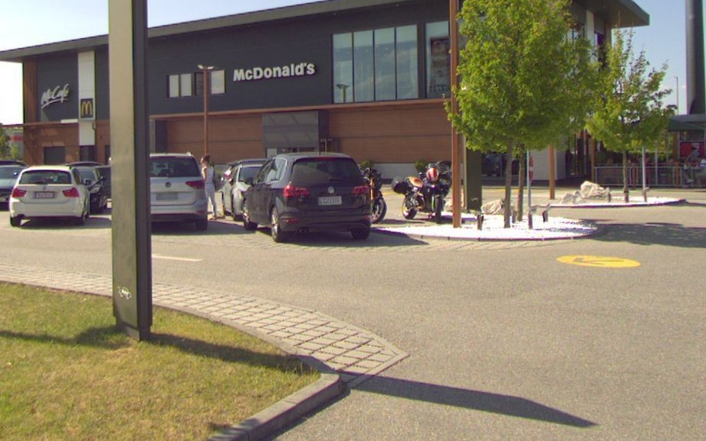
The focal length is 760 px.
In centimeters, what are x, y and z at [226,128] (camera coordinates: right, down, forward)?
(-751, -521, 4437)

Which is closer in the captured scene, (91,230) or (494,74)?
(494,74)

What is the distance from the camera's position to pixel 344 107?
40643mm

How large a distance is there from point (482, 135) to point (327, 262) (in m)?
5.44

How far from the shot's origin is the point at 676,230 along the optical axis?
1536 cm

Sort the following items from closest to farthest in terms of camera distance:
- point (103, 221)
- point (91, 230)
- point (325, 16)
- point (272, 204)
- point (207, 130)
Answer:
point (272, 204), point (91, 230), point (103, 221), point (325, 16), point (207, 130)

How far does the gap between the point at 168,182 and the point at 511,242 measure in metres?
6.69

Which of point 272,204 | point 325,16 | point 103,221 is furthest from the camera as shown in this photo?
point 325,16

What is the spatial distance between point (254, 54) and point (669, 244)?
33.2m

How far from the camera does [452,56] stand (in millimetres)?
15086

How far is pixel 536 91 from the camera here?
13917 mm

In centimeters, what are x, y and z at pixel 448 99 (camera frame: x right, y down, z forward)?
(180, -225, 1501)

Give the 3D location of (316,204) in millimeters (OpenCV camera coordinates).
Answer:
(-642, -260, 13202)

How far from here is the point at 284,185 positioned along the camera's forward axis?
13.3 m

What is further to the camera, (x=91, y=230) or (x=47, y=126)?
(x=47, y=126)

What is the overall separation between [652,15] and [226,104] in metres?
25.4

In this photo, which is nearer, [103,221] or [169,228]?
[169,228]

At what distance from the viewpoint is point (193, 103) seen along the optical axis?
149ft

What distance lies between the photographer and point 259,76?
4273 centimetres

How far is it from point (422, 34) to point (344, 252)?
28.2 meters

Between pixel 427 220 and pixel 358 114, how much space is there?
2305 cm

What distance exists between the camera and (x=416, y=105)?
127ft

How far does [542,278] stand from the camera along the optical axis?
9539mm
